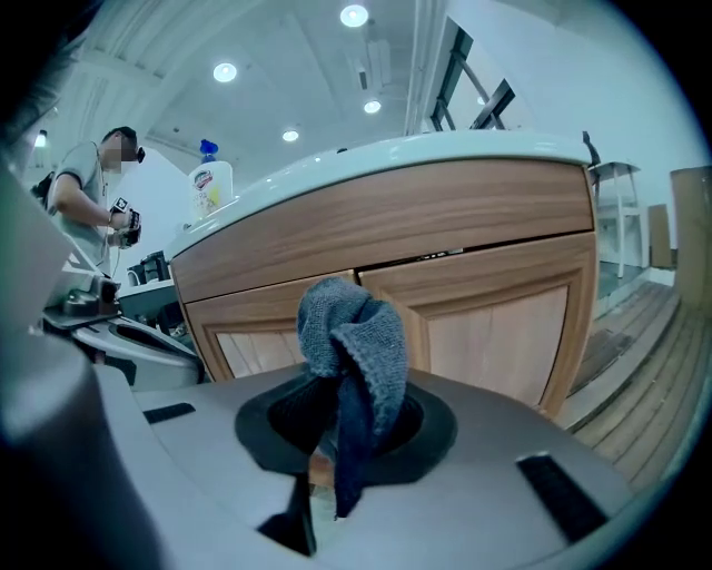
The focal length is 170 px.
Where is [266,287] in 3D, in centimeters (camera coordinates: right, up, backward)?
(-8.7, -0.7, -15.6)

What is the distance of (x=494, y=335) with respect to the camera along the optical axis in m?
0.129

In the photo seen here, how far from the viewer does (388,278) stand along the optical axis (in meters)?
0.134

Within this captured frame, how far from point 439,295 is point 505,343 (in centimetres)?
9.6

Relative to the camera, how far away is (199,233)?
162 millimetres

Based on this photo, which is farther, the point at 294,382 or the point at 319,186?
the point at 319,186

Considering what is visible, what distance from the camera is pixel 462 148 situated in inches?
3.98

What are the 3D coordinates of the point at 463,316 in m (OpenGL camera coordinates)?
(0.097, -0.031, -0.131)

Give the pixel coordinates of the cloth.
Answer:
(350,357)

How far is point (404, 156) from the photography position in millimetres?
112

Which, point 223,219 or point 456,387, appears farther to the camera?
point 223,219

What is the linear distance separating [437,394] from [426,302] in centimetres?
8.2

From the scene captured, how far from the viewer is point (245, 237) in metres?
0.150

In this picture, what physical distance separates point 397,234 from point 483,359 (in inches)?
5.92

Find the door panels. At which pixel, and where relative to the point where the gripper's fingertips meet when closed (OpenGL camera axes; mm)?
(490,324), offset (134, 13, -22)

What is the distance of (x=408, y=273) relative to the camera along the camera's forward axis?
13.0 centimetres

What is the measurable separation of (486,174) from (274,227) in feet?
0.627

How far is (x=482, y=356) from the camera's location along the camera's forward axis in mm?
135

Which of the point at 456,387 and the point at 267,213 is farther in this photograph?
the point at 267,213
